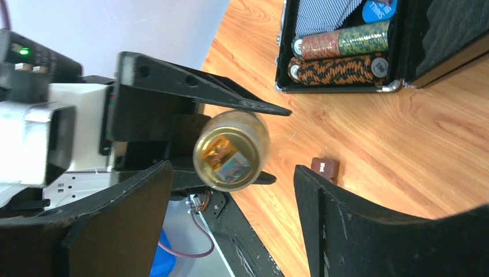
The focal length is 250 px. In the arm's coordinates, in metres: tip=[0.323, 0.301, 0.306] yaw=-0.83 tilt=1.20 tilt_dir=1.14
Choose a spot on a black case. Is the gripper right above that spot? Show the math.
Black case: pixel (455, 30)
Going straight down, the gripper lands at: (232, 167)
Gap right in the image ≈ 0.101 m
Gap up in the image ≈ 0.122 m
Image right, in the arm's axes = (cos(yaw), sin(yaw)) = (cos(-0.83), sin(-0.83)) = (0.675, -0.738)
Image up, in the arm's axes = (-sin(yaw), cos(yaw)) = (0.738, 0.675)
Move = gap right · image right + gap up · image up = 0.101 · (0.675, -0.738) + 0.122 · (0.738, 0.675) = (0.158, 0.008) m
Goal = tip + move = (0.323, 0.301) + (0.158, 0.008) = (0.481, 0.309) m
Length of the move = √(0.158² + 0.008²) = 0.158 m
Lined up (within 0.02 m)? 0.158 ≥ 0.02, so no
